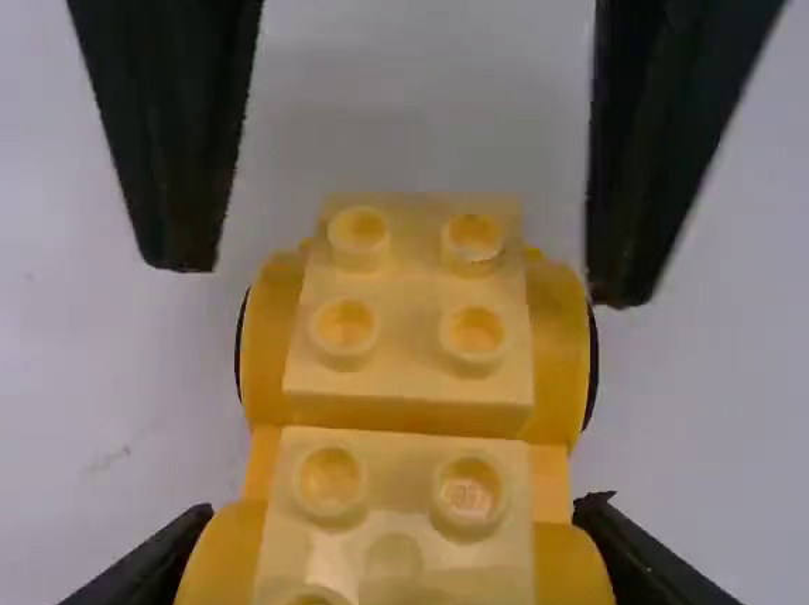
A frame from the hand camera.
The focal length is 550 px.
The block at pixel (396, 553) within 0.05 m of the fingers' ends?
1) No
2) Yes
2) Yes
